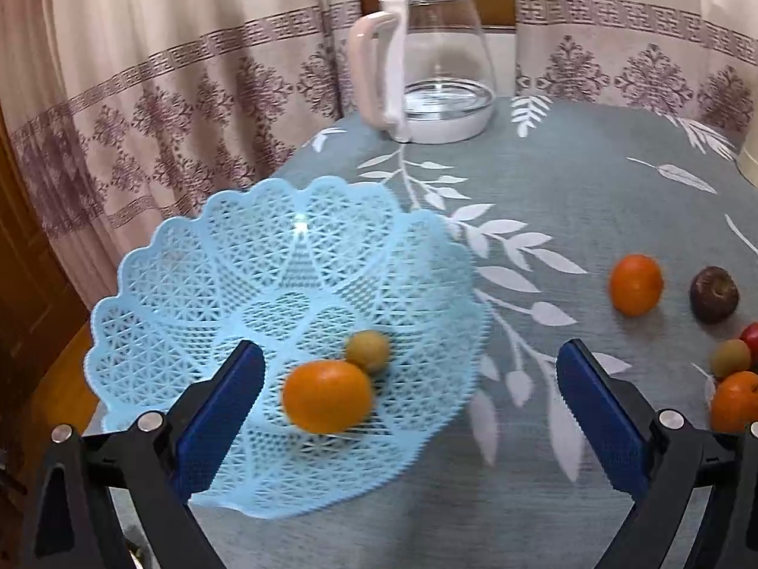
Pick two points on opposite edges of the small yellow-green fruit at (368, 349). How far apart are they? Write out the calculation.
Physical span ~ 2.5 cm
Endpoints: (349, 338), (389, 362)
Span in pixels = sqrt((389 - 349)**2 + (362 - 338)**2) = 47 px
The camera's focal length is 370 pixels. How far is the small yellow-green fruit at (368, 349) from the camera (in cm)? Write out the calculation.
Depth = focal length * physical span / span in pixels = 370 * 2.5 / 47 = 19.7 cm
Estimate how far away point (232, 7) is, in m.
0.533
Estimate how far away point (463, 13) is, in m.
0.361
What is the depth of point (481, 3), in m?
0.515
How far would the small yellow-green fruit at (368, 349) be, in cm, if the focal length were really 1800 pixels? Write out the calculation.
Depth = focal length * physical span / span in pixels = 1800 * 2.5 / 47 = 95.7 cm
